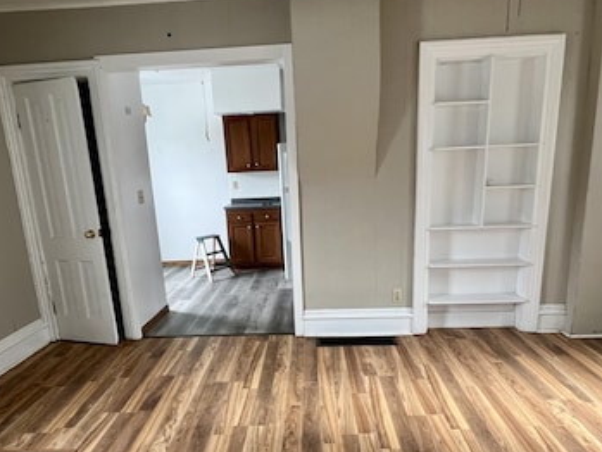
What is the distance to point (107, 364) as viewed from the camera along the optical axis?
128 inches

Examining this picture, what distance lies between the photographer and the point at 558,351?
3.19 meters

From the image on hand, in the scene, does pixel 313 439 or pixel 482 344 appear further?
pixel 482 344

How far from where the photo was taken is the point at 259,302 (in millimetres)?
4683

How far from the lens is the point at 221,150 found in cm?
662

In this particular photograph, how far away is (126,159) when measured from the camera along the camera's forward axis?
12.6ft

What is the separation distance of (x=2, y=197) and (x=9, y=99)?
0.77m

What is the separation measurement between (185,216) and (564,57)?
510cm

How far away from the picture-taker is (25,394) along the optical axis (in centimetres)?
283

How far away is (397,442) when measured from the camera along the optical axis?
2181 mm

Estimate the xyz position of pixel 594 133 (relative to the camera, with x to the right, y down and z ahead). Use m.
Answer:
(2.07, -0.63, 3.23)

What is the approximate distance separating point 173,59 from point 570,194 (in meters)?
3.18

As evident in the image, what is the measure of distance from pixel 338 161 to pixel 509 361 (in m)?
1.92

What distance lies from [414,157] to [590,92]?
1.27 metres

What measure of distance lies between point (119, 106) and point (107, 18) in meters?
0.63

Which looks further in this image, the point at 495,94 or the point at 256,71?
the point at 256,71

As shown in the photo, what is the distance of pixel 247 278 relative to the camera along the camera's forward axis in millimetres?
5725

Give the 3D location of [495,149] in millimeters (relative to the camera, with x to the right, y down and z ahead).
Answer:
(1545, -579, 3598)

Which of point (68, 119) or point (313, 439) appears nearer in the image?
point (313, 439)

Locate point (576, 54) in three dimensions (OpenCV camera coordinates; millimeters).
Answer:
(1968, -1193, 3326)

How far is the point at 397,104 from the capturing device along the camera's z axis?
343 cm

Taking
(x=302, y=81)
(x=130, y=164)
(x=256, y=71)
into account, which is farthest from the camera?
(x=256, y=71)

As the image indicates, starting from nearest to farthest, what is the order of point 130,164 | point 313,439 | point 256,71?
1. point 313,439
2. point 130,164
3. point 256,71
